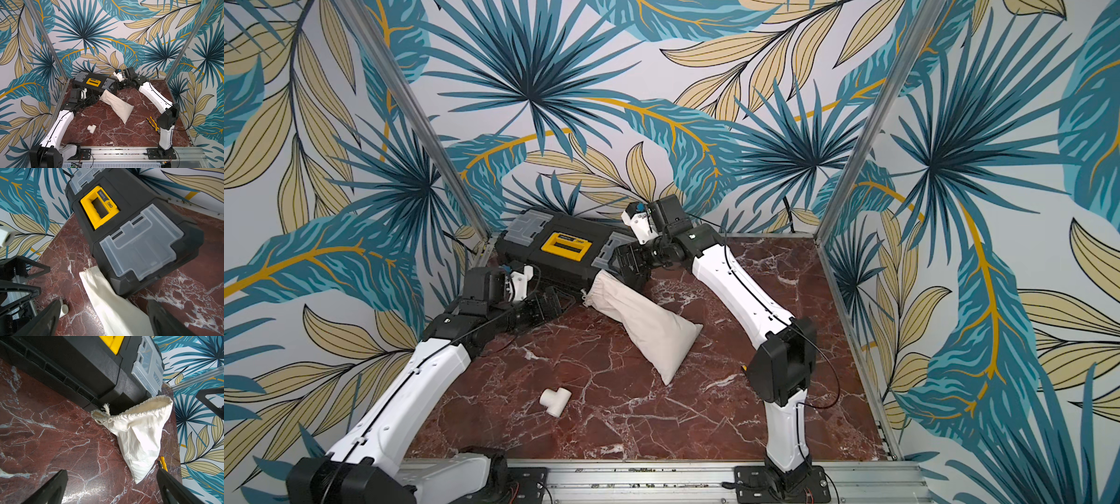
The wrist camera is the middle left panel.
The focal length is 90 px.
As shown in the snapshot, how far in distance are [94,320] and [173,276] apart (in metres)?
0.296

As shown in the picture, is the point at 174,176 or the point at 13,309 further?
the point at 174,176

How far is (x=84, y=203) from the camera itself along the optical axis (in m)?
0.263

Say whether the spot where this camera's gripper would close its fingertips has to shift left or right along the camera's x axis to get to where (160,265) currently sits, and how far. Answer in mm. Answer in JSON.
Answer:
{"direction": "right", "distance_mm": 88}

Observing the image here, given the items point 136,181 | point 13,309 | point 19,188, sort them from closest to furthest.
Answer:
point 13,309
point 136,181
point 19,188

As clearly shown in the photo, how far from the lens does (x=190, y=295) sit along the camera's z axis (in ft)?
0.935

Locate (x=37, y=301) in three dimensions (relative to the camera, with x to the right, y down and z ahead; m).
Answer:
(-0.370, 0.230, 0.439)

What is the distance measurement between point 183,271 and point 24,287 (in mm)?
394

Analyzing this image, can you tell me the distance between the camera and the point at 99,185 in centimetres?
26.8

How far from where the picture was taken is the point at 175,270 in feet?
1.022

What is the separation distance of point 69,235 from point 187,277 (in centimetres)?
51.7

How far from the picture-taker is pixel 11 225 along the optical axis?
0.409m

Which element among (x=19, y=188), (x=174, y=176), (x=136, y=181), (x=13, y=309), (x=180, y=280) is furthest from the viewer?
(x=19, y=188)

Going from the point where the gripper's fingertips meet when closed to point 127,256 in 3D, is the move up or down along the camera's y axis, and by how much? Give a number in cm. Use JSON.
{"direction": "up", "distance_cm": 4.2}

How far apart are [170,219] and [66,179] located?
0.569 metres

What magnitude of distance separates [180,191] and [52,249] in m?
0.635

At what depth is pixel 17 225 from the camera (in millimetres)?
428

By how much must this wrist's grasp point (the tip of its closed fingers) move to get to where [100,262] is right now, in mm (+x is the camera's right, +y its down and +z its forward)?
(-18, -29, 105)

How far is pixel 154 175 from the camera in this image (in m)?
0.369

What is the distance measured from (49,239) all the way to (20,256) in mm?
421

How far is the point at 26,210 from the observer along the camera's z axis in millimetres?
425

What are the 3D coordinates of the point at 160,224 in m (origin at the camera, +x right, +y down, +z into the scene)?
(0.085, -0.047, 0.177)

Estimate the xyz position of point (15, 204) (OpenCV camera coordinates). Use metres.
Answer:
(-0.438, -0.201, 0.383)

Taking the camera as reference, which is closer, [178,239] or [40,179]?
[178,239]

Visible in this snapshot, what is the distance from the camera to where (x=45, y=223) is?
51.8 centimetres

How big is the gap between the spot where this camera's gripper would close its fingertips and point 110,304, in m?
0.081

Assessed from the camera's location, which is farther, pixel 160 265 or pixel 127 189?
pixel 127 189
